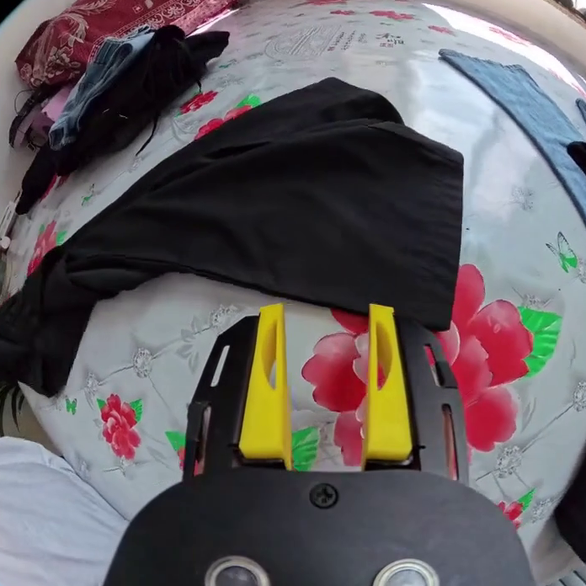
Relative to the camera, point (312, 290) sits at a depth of 21.1 centimeters.
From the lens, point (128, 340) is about 25.4 centimeters away.
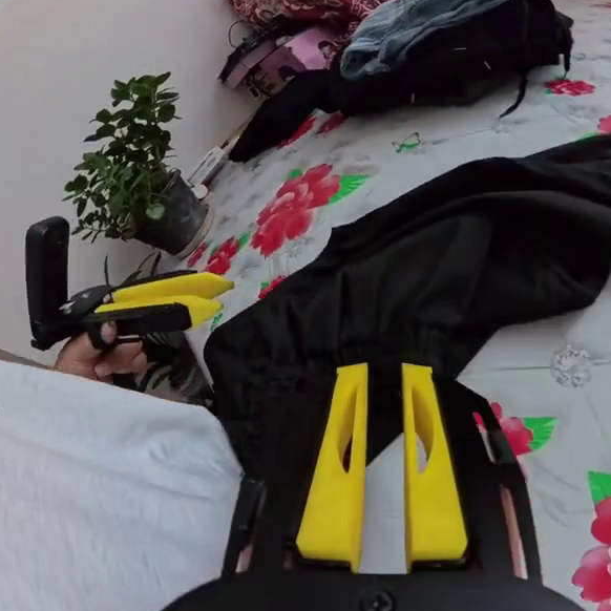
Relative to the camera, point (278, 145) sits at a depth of 84.3 centimeters.
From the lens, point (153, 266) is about 113.2 centimeters away.
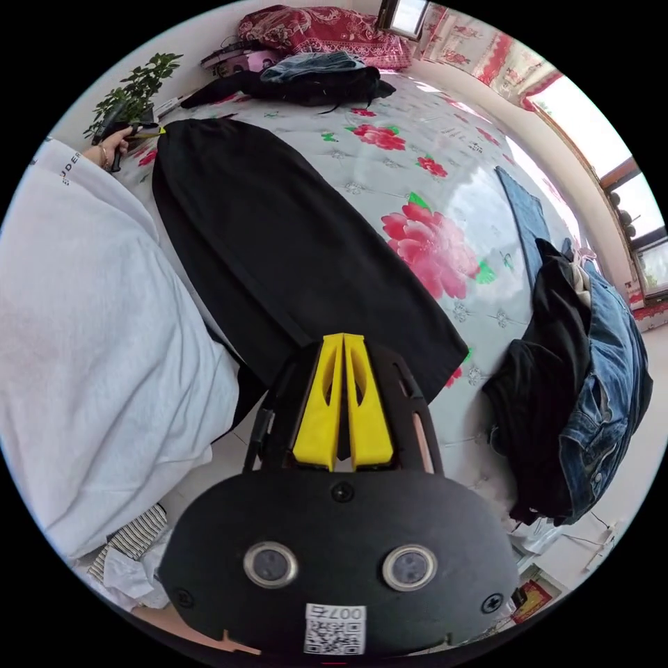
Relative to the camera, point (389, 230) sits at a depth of 31.7 centimeters.
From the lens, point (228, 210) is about 29.0 centimeters away.
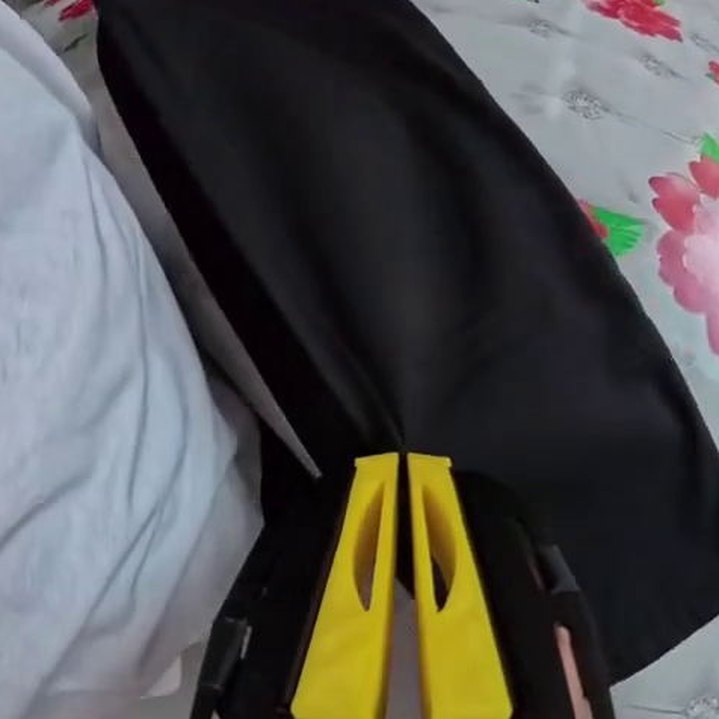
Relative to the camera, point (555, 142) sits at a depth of 31.2 centimeters.
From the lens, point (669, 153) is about 30.5 centimeters away.
